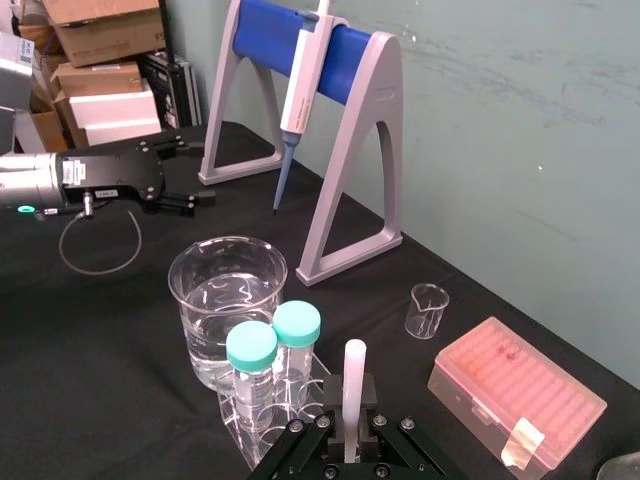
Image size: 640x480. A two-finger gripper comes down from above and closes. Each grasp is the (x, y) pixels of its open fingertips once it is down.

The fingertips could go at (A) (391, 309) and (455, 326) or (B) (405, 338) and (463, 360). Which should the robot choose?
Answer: A

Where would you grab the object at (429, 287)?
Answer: [[397, 306], [450, 325]]

